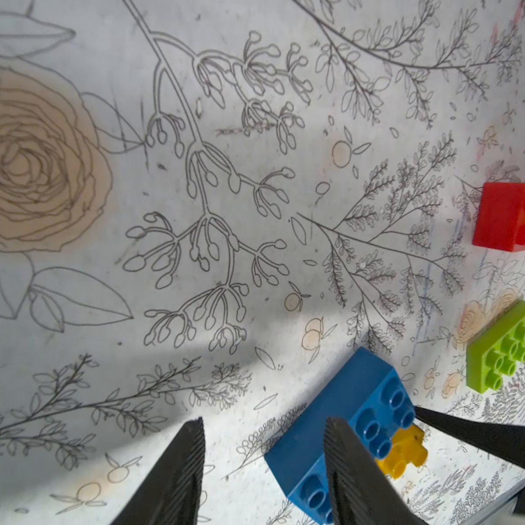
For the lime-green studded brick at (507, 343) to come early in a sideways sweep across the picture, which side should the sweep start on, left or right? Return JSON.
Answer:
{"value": "right"}
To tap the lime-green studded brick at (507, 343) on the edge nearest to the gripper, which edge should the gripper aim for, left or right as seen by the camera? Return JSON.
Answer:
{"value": "left"}
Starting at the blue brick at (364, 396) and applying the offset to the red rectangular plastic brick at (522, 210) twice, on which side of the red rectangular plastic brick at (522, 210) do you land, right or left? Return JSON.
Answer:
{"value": "right"}
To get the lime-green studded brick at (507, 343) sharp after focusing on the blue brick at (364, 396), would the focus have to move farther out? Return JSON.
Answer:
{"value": "yes"}
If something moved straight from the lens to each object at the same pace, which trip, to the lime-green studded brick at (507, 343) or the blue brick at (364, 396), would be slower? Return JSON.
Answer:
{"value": "the lime-green studded brick"}
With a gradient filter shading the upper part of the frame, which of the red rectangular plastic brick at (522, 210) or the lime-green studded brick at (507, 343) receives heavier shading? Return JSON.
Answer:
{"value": "the red rectangular plastic brick"}
